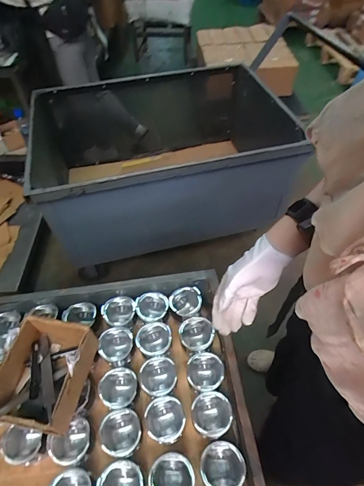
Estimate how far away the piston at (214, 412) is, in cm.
66.4
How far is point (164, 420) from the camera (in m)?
0.632
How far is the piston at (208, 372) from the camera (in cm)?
71.1
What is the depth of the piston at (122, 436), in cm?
64.5
